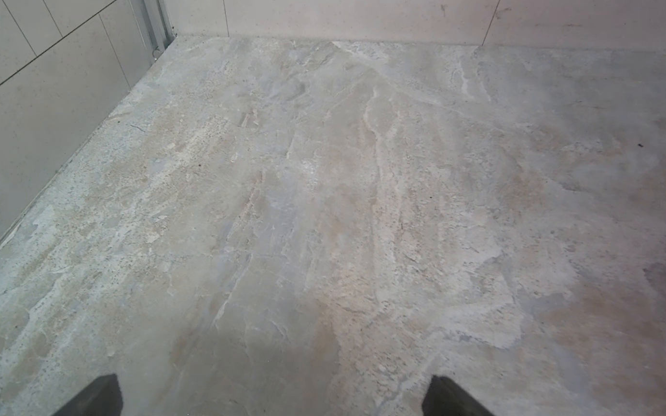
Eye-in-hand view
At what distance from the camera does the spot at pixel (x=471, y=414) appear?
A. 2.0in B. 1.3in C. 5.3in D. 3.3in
D
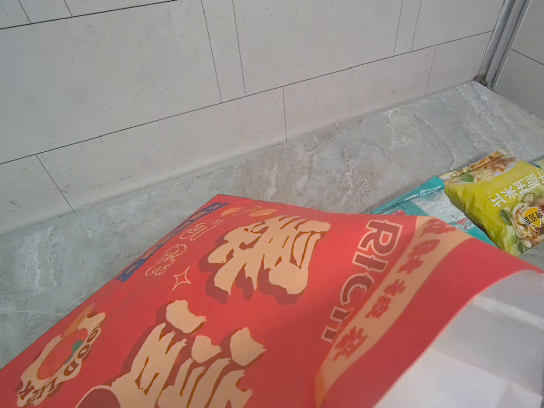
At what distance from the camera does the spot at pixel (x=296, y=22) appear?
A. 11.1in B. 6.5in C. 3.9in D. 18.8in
D
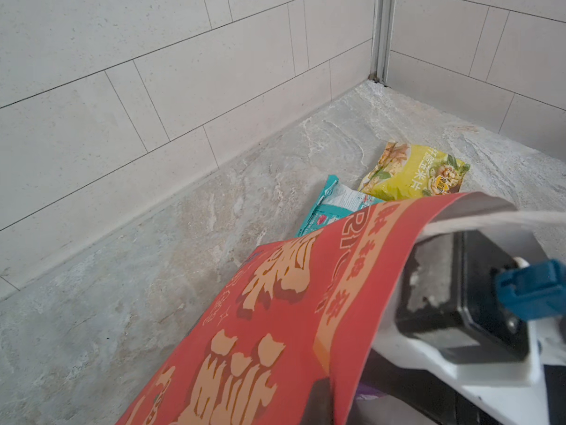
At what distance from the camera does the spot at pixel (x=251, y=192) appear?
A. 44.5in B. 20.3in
B
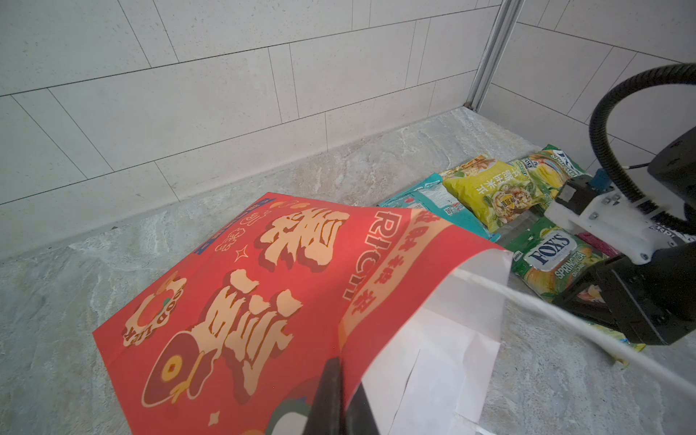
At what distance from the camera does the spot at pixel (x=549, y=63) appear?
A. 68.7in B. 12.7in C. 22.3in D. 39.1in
C
